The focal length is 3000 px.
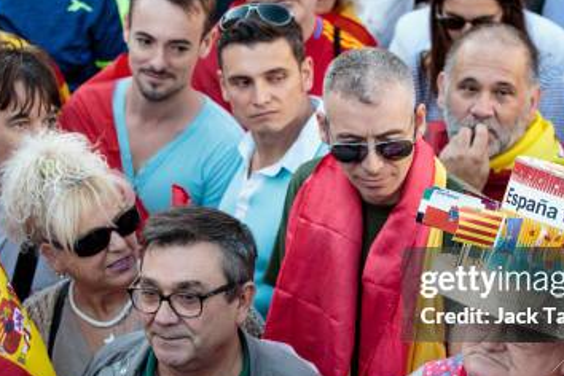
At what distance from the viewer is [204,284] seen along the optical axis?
285 inches

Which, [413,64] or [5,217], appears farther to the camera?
[413,64]

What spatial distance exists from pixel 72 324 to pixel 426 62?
2.80m

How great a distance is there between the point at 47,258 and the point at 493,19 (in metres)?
2.41

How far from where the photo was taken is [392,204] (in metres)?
8.28

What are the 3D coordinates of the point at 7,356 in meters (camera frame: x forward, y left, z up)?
(8.07, 0.74, -0.45)

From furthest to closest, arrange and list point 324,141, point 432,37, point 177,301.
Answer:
point 432,37
point 324,141
point 177,301

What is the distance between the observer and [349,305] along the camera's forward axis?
811 centimetres

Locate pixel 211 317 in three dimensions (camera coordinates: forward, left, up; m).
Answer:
(7.23, 0.17, -0.31)

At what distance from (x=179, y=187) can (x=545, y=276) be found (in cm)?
329

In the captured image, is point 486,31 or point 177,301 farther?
point 486,31

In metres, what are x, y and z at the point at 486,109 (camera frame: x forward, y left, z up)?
(9.30, -0.63, 0.24)

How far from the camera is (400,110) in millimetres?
8177

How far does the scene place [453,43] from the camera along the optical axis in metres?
10.3

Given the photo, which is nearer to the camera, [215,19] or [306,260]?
[306,260]

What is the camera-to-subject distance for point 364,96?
26.8ft

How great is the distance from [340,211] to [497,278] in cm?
185

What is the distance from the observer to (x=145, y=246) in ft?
24.4

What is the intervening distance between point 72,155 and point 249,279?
60.4 inches

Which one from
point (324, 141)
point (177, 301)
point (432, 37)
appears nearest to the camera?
point (177, 301)

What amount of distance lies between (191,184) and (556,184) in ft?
12.8

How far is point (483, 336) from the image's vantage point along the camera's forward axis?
21.6 feet

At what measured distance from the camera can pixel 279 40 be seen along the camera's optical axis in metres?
9.63
